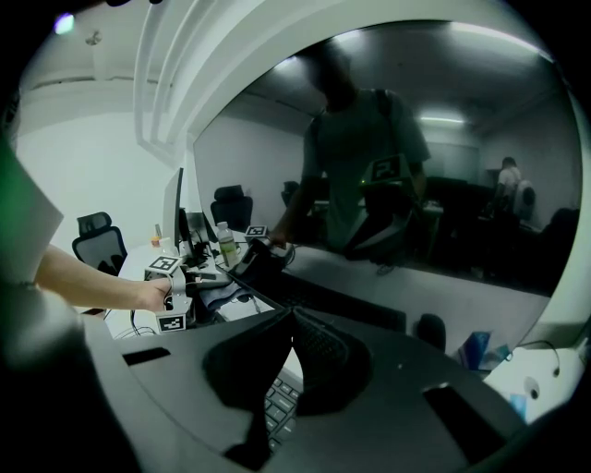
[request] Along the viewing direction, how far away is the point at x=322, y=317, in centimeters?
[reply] Around 9.1 centimeters.
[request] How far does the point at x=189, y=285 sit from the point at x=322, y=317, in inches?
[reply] Just about 10.7 inches.
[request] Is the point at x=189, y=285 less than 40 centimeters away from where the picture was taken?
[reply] Yep
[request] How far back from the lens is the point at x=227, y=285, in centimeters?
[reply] I'd estimate 28.9 centimeters.
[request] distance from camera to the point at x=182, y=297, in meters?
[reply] Maybe 0.195 meters.
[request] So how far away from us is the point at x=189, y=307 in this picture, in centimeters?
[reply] 19.8 centimeters, roughly.
